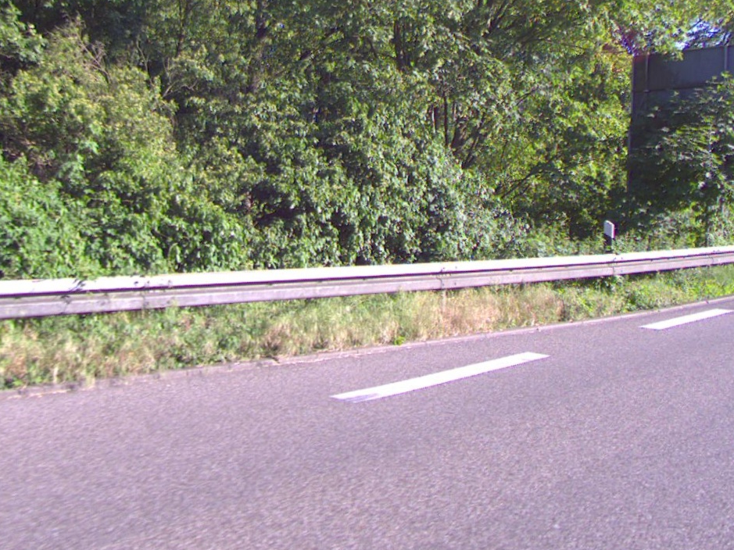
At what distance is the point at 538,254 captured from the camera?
36.3 feet

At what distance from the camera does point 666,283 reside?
1372cm

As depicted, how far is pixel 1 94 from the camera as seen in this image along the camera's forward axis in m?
9.37

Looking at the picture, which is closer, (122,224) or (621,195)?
(122,224)

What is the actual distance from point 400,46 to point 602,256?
10790mm

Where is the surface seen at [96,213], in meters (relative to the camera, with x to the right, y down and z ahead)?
(-3.19, -0.67, 8.82)

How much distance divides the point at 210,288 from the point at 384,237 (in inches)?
220

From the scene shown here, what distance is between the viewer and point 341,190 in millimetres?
11461

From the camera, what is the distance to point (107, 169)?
360 inches

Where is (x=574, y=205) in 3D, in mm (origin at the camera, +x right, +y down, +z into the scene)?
(4983, -1710, 20536)

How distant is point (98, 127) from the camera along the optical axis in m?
9.57

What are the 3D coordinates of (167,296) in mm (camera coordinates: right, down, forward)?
(-1849, 208, 7084)

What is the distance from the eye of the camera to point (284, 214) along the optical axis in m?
11.0

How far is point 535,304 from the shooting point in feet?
34.9

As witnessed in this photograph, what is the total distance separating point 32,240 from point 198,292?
203 cm

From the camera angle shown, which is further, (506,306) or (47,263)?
(506,306)

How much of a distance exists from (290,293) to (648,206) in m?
10.8

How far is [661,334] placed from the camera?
1003 cm

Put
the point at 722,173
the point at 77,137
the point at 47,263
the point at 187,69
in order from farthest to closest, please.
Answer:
1. the point at 722,173
2. the point at 187,69
3. the point at 77,137
4. the point at 47,263

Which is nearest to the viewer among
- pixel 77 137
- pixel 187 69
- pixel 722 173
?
pixel 77 137

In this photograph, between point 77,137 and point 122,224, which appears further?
point 77,137

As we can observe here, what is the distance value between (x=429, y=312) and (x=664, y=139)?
11.4 metres

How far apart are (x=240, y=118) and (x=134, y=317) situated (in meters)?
6.33
